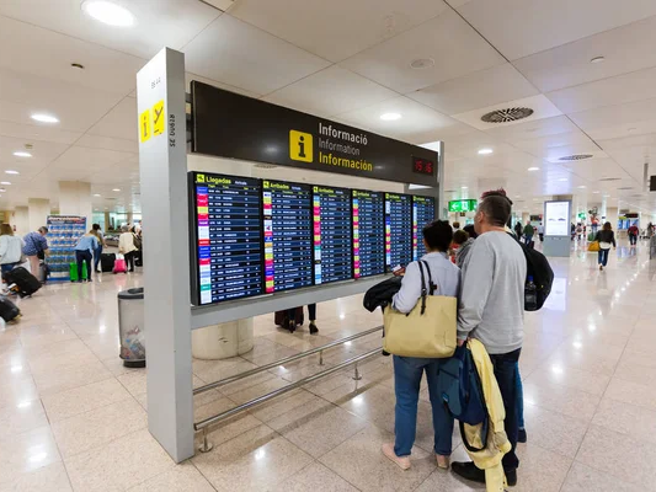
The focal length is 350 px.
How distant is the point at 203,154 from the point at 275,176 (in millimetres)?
7723

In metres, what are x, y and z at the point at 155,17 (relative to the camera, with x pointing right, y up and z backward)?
(-1.36, 1.79, -2.71)

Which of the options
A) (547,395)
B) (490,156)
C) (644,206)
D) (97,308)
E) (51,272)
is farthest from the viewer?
(644,206)

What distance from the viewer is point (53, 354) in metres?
4.19

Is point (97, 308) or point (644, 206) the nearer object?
point (97, 308)

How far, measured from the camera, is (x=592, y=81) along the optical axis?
4.08 metres

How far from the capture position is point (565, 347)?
445 cm

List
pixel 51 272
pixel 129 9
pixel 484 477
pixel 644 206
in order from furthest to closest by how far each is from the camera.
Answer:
pixel 644 206 > pixel 51 272 > pixel 129 9 > pixel 484 477

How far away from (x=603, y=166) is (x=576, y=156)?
6.87ft

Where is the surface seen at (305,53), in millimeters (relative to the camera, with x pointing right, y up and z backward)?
(-214, 1837, -3323)

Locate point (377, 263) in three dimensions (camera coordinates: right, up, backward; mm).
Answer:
(524, -192, -3742)

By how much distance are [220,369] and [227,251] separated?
6.31 ft

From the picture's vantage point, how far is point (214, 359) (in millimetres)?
4090

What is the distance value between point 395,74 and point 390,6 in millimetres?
1219

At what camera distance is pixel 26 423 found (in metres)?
2.72

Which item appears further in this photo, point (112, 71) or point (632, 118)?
point (632, 118)

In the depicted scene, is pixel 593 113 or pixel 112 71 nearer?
pixel 112 71

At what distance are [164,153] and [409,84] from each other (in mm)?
3026

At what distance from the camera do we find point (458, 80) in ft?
13.0

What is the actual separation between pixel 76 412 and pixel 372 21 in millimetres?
4045

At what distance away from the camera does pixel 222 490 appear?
2.04m

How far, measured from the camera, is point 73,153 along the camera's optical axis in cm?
723

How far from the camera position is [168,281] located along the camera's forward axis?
7.21ft
